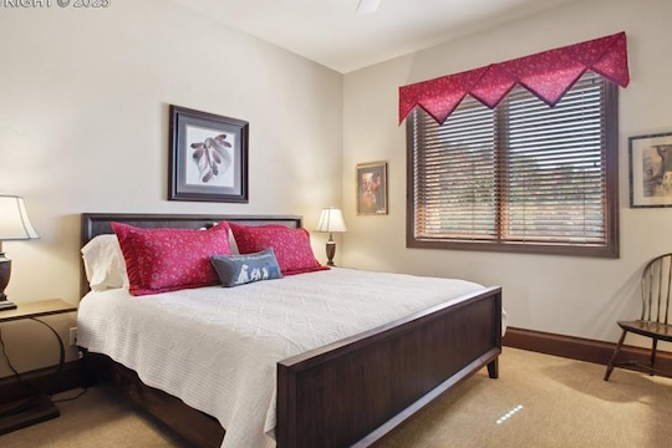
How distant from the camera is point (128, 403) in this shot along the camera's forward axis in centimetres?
244

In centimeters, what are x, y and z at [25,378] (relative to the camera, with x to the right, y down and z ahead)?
(-188, 94, 256)

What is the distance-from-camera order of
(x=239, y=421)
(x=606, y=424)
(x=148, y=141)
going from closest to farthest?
1. (x=239, y=421)
2. (x=606, y=424)
3. (x=148, y=141)

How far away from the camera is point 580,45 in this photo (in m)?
3.03

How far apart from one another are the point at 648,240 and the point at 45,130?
4092 millimetres

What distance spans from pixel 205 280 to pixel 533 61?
119 inches

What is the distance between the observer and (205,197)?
343 centimetres

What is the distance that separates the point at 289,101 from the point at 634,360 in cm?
367

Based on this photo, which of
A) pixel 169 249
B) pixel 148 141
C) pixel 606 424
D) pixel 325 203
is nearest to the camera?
pixel 606 424

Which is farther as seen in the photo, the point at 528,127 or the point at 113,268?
the point at 528,127

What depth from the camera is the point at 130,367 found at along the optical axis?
2.10 m

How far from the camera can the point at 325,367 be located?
1.46m

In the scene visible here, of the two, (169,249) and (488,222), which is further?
(488,222)

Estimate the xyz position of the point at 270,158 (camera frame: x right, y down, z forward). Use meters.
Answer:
(-0.63, -0.63, 3.99)

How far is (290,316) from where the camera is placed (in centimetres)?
178

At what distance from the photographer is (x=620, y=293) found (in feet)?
9.45

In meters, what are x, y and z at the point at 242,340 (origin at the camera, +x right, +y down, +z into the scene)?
(-0.35, 0.43, 1.52)

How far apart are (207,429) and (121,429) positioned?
823 mm

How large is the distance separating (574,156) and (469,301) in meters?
1.64

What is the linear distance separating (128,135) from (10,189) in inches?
31.3

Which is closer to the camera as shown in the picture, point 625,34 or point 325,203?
point 625,34

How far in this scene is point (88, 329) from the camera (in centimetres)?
251

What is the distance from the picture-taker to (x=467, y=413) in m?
2.21
